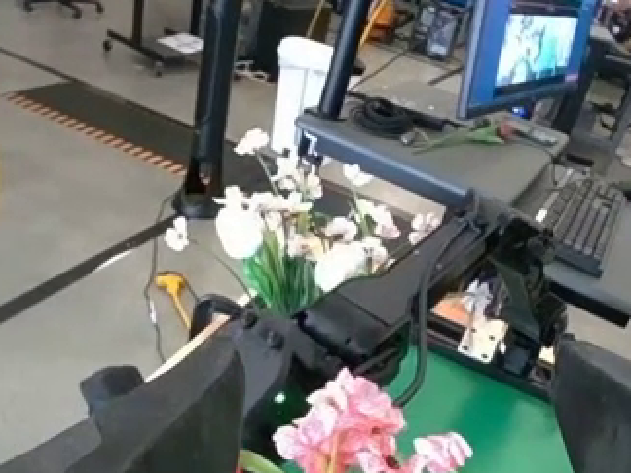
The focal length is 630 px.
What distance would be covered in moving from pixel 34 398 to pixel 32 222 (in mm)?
937

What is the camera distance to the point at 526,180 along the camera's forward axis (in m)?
1.20

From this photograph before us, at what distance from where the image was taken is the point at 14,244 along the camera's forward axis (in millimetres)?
2362

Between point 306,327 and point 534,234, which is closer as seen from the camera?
point 306,327

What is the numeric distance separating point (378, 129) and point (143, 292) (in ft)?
4.30

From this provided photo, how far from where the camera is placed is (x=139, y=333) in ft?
6.82

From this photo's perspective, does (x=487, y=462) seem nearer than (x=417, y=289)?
No

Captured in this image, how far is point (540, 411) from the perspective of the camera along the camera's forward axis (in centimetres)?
85.0

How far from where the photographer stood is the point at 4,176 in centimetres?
274.9

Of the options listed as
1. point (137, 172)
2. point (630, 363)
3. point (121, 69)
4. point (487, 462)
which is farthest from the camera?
point (121, 69)

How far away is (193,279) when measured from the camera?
238.2cm

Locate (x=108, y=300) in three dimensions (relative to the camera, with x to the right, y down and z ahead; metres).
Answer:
(-0.709, 0.222, 2.193)

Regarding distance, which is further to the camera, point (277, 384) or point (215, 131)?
point (215, 131)

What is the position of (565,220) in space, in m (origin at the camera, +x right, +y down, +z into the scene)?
(0.484, -0.030, 1.196)

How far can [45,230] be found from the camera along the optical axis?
2470 millimetres

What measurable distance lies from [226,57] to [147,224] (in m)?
0.75

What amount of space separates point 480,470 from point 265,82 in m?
3.87

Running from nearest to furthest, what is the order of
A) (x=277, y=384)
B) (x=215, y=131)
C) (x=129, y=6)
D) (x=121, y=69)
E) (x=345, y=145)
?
(x=277, y=384)
(x=345, y=145)
(x=215, y=131)
(x=121, y=69)
(x=129, y=6)

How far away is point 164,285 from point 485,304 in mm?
1541

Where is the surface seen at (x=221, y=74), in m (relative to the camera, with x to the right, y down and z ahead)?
(-0.368, -0.634, 2.519)

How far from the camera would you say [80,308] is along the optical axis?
2.14m

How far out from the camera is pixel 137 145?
3.24 meters

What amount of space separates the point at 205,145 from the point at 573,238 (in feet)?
6.03
